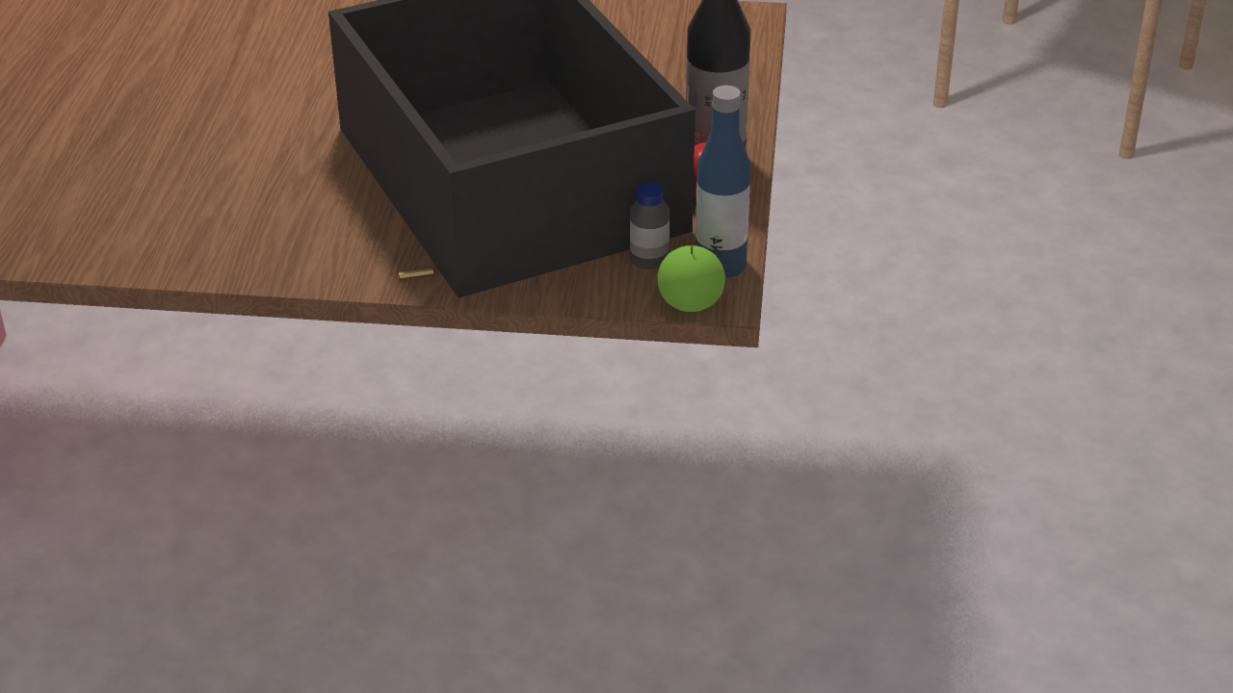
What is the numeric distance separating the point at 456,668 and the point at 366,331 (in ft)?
2.611

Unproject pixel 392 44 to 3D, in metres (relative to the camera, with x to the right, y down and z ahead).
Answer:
(-0.281, -0.378, 2.546)

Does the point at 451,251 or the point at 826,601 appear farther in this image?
the point at 826,601

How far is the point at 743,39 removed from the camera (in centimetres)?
240.1

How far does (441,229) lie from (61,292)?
45.1 cm

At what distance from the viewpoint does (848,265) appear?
3.599 metres

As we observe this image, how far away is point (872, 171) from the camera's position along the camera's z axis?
3.834 m

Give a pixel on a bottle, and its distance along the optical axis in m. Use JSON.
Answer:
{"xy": [723, 186], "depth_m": 2.265}

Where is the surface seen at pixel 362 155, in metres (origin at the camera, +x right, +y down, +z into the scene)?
(-0.316, -0.238, 2.533)

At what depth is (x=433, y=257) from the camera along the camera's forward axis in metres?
2.363

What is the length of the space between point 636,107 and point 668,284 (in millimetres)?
282

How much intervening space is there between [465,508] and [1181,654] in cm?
107.1

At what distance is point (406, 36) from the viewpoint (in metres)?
2.549

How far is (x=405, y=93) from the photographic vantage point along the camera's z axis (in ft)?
8.518

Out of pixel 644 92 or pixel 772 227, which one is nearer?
pixel 644 92

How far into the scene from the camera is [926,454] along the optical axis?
320.0cm

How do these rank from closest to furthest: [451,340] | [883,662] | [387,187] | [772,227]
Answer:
1. [387,187]
2. [883,662]
3. [451,340]
4. [772,227]

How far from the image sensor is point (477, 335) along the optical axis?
3445 mm
